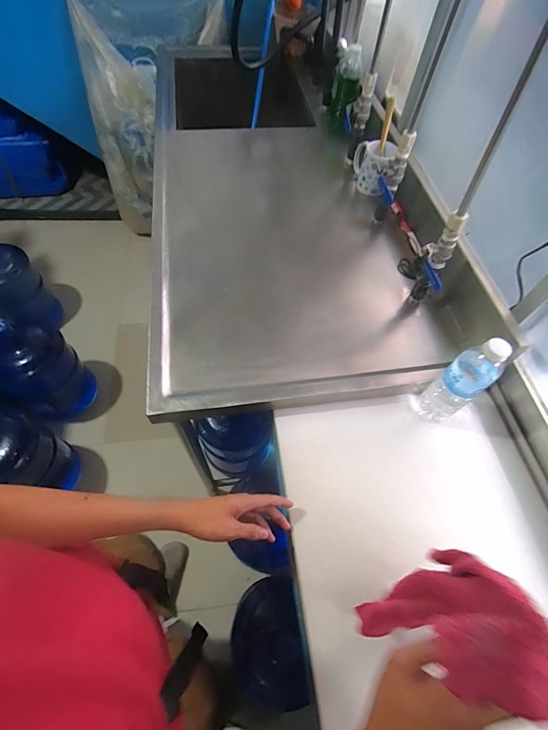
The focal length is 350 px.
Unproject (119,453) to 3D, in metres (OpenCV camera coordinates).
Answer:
(-0.657, 0.376, 1.502)

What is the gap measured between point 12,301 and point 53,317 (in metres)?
0.26

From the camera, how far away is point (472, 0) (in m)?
0.78

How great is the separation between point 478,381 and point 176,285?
61.0 cm

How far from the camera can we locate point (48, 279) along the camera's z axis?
73.89 inches

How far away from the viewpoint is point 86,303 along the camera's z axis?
1848 millimetres

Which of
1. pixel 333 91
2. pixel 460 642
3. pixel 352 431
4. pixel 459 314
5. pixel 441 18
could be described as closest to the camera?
pixel 460 642

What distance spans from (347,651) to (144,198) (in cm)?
195.3

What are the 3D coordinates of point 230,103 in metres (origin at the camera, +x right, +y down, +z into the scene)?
(-0.171, -1.043, 1.409)

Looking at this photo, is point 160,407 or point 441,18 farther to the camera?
point 441,18

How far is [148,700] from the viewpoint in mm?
362

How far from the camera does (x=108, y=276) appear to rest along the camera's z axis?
194.1 centimetres

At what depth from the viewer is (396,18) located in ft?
3.59

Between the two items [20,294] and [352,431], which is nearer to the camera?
[352,431]

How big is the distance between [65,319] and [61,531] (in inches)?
63.04

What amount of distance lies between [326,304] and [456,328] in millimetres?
271

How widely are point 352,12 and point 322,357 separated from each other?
1.54m

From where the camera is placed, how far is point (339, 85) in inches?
40.84

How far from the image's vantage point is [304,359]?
0.68 meters

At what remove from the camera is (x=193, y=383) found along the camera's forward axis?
0.63 m

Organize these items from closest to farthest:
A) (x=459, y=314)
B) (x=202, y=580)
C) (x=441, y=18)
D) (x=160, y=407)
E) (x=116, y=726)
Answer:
(x=116, y=726)
(x=160, y=407)
(x=459, y=314)
(x=441, y=18)
(x=202, y=580)

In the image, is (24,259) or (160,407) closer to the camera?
(160,407)

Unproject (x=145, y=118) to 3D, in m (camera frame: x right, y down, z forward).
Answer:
(-0.557, -1.068, 1.534)
